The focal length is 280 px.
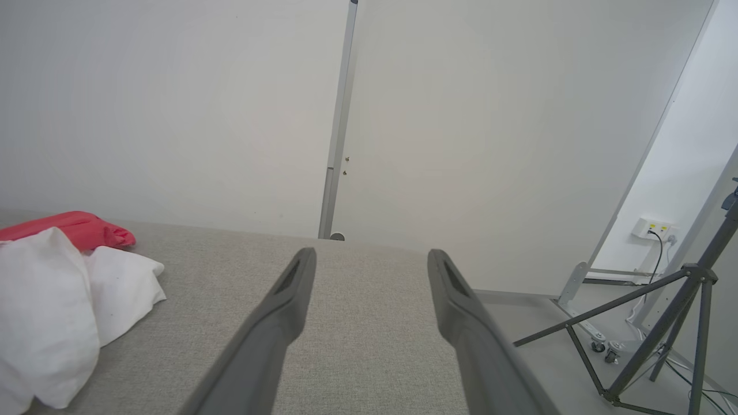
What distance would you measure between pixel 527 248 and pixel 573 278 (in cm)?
27.7

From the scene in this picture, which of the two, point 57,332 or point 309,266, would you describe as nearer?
point 309,266

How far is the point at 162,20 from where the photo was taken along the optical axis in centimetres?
53.1

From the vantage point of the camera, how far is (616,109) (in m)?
0.771

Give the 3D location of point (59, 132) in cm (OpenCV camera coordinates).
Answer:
(-65.3, -16.0, 57.3)

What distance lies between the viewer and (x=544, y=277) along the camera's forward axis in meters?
1.025

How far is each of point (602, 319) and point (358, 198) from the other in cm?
119.2

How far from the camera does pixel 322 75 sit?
620mm

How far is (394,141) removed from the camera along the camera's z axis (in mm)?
767

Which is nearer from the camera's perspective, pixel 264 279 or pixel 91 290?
pixel 91 290

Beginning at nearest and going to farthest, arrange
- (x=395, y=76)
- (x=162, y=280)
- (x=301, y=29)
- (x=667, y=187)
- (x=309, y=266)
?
1. (x=309, y=266)
2. (x=162, y=280)
3. (x=301, y=29)
4. (x=395, y=76)
5. (x=667, y=187)

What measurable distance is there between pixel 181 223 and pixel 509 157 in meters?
0.884

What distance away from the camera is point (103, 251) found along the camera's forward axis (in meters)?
0.294

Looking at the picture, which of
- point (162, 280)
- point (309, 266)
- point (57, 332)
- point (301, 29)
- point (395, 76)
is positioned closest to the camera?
point (309, 266)

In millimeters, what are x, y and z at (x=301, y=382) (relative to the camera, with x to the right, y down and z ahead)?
(-59, 156, 253)

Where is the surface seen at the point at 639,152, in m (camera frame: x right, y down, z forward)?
(0.812, -0.166, 0.825)

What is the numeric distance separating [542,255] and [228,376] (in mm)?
1120

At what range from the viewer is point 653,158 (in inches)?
47.10

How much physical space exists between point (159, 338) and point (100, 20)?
624 millimetres

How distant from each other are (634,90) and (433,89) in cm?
56.8

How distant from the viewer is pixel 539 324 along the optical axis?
42.21 inches

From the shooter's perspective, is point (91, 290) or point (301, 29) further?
point (301, 29)

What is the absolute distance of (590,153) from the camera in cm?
82.1
